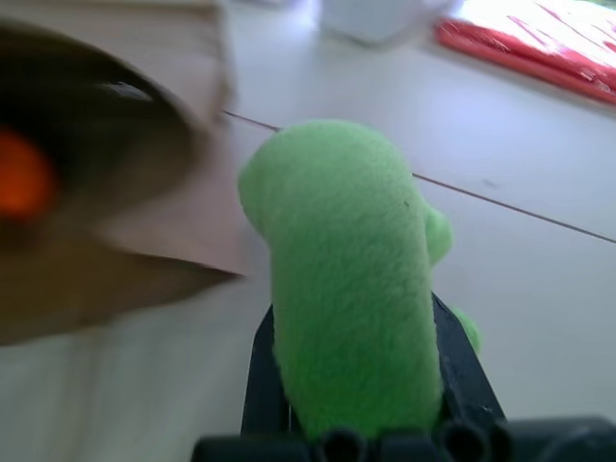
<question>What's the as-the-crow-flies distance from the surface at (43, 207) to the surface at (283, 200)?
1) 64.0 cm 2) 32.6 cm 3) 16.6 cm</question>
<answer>3</answer>
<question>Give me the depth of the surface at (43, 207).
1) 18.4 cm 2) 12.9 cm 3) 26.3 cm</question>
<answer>1</answer>
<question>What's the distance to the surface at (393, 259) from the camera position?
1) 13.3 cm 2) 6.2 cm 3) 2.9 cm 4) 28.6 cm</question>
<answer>2</answer>
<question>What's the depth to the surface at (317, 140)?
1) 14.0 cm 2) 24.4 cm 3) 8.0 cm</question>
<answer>3</answer>
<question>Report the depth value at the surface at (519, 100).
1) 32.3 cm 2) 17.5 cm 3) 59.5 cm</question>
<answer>1</answer>
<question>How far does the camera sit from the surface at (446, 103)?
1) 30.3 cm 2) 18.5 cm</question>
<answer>1</answer>
